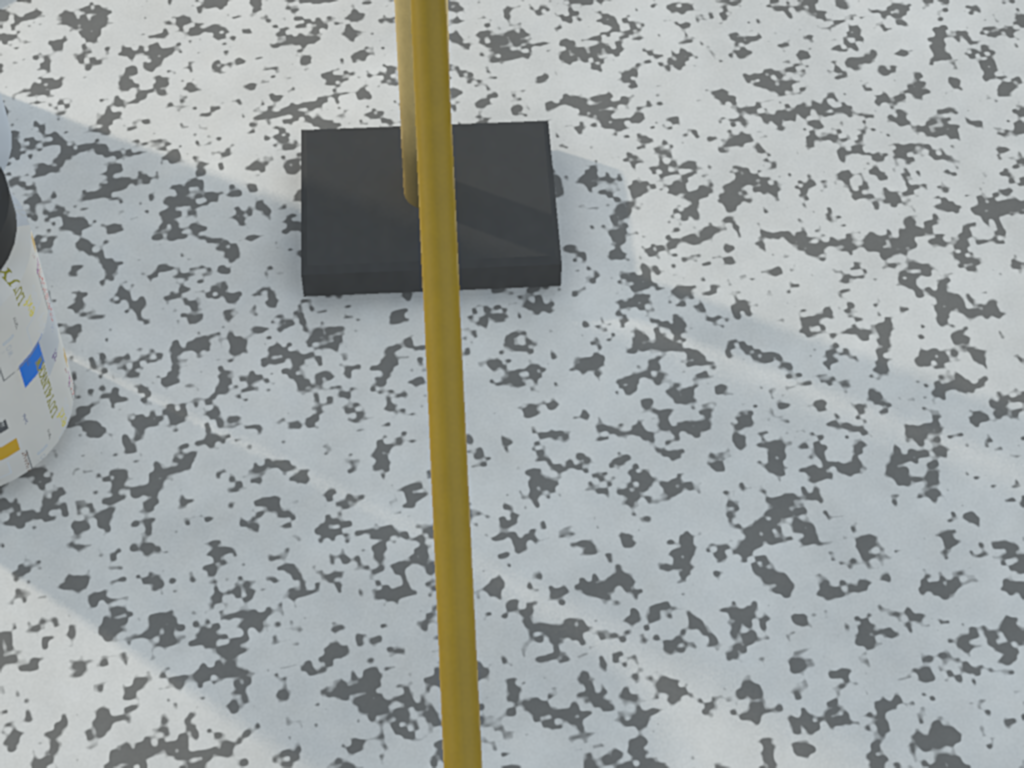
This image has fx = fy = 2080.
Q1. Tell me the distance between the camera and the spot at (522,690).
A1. approximately 57.8 cm

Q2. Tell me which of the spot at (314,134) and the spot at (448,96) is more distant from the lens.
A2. the spot at (314,134)

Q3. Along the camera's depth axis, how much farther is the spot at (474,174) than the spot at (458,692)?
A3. approximately 33.4 cm

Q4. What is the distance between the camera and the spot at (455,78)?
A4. approximately 71.7 cm

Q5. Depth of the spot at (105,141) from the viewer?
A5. approximately 69.8 cm

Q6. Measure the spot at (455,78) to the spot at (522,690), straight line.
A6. approximately 23.7 cm

